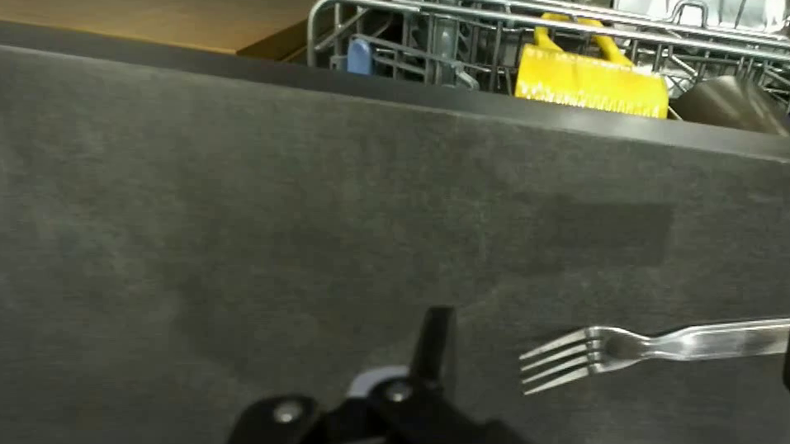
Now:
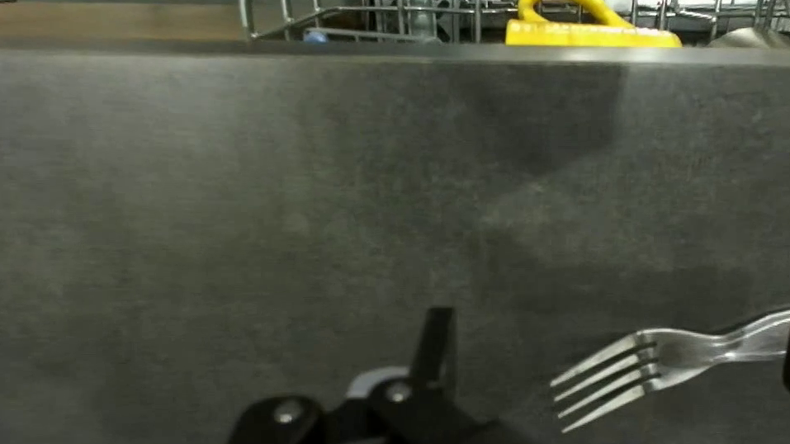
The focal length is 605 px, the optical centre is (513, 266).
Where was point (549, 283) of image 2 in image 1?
[528, 283]
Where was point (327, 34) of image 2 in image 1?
[370, 42]
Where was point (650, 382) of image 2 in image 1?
[594, 366]
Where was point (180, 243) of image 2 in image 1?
[258, 219]
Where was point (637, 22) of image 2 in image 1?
[635, 58]
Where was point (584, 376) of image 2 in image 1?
[545, 355]
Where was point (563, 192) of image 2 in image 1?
[546, 219]
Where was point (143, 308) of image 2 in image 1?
[221, 263]
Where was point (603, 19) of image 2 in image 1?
[605, 52]
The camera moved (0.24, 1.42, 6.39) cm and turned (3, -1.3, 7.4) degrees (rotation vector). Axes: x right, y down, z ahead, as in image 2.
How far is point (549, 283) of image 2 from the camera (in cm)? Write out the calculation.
In image 1: (528, 283)
Lens distortion: small
With the camera's turn undone = (528, 283) rotated by (-3, 1.3, -7.4) degrees = (546, 312)
Shift in y = 312 - 283 = 29 px
Pixels from centre = 312 - 266 = 46 px
Depth = (focal length * move down - pixels from centre * move ahead) / shift = (605 * 1.42 - 46 * 6.39) / 29 = (859.1 - 293.94) / 29 = 565.16 / 29 = 19.5 cm
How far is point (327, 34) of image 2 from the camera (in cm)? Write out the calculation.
In image 1: (370, 42)
Lens distortion: small
With the camera's turn undone = (370, 42) rotated by (-3, 1.3, -7.4) degrees = (362, 97)
Shift in y = 97 - 34 = 63 px
Pixels from centre = 97 - 266 = -169 px
Depth = (focal length * move down - pixels from centre * move ahead) / shift = (605 * 1.42 - (-169) * 6.39) / 63 = (859.1 - (-1079.91)) / 63 = 1939.01 / 63 = 30.8 cm
